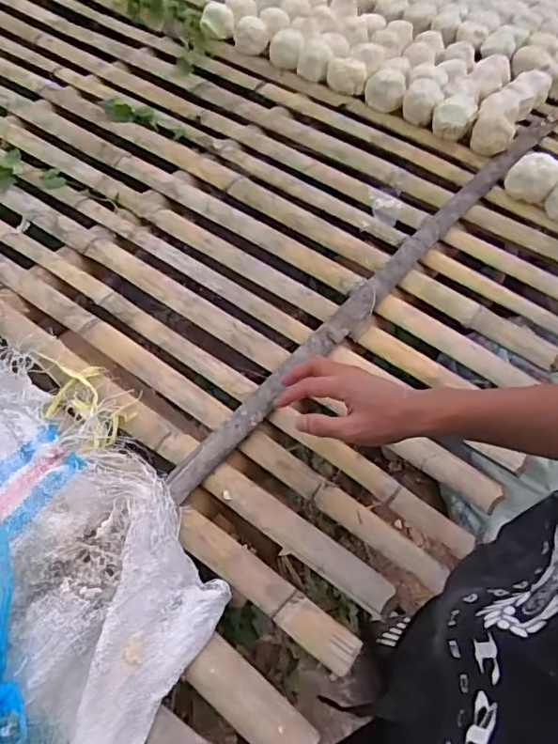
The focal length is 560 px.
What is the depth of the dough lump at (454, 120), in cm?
104.0
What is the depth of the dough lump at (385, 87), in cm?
107.9
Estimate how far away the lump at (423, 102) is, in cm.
106.8
